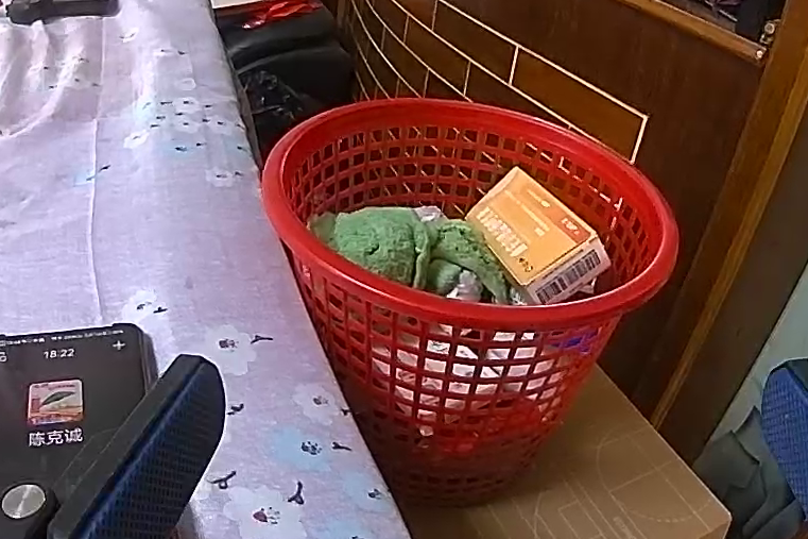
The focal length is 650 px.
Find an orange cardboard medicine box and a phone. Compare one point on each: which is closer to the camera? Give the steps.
Orange cardboard medicine box: pixel (549, 252), depth ~ 32.8 cm
Phone: pixel (48, 401), depth ~ 18.5 cm
Comparison: 18.5 < 32.8
Answer: phone
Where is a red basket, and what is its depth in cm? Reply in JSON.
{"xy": [454, 391], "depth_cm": 27.8}
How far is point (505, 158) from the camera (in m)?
0.420
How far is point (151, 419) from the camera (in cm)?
8.1
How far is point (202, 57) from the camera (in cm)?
49.1
